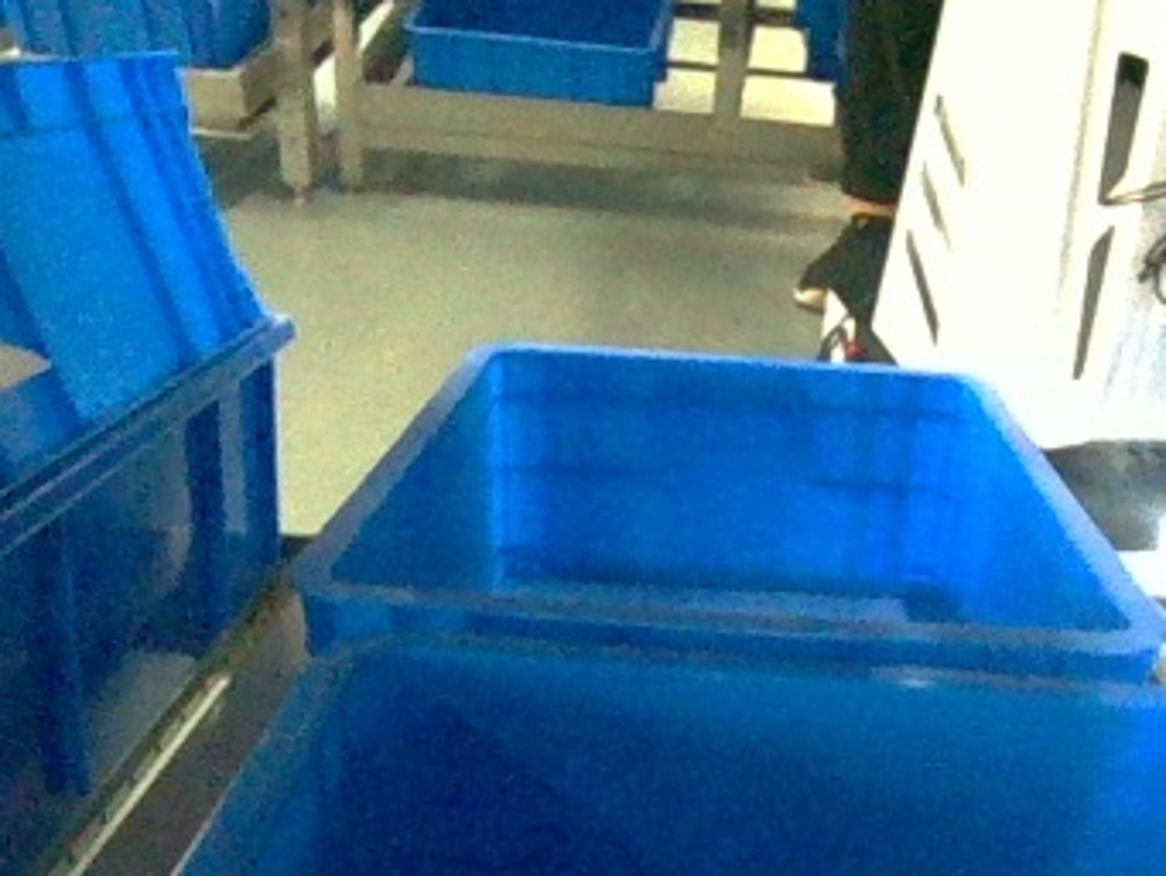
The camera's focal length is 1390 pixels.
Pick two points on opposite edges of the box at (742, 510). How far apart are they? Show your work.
True span ~ 31.9 cm
Endpoints: (353, 494), (1088, 526)
Span in the image = sqrt((1088 - 353)**2 + (526 - 494)**2) = 736 px
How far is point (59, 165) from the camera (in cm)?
63.4
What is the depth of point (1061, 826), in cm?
47.0
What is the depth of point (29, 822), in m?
0.58
